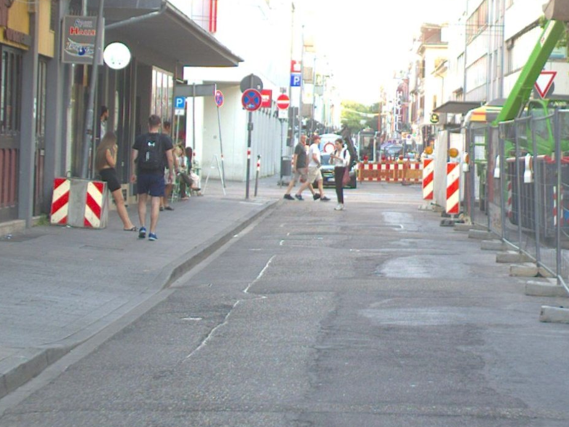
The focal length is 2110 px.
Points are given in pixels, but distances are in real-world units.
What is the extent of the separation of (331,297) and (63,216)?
38.7 ft

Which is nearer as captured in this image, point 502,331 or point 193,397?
point 193,397

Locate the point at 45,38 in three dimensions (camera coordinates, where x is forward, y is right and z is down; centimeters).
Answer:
(3132, -353, -257)

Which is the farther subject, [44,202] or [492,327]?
[44,202]

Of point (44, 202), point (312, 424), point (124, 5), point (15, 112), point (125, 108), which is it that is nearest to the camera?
point (312, 424)

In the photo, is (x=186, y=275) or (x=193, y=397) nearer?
(x=193, y=397)

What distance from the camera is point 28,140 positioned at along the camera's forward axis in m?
30.7

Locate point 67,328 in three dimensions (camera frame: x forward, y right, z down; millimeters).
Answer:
(18259, -1863, 985)

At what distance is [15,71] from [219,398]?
1732 centimetres

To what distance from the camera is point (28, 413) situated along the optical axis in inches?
491

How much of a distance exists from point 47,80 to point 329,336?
47.9 feet

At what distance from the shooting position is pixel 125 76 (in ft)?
132

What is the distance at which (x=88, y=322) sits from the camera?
62.6 feet

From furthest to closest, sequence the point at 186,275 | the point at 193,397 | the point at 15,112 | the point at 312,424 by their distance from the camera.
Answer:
the point at 15,112, the point at 186,275, the point at 193,397, the point at 312,424

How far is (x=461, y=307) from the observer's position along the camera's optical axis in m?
21.3

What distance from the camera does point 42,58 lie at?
31.5 metres

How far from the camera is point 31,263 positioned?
25.5 metres

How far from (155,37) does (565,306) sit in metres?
21.2

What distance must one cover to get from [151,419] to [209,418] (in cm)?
32

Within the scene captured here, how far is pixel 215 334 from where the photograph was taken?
18.2 metres

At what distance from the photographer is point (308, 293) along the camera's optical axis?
76.4ft

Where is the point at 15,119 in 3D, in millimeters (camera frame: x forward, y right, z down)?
(29750, -3778, -1312)

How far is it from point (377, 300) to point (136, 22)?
1599cm
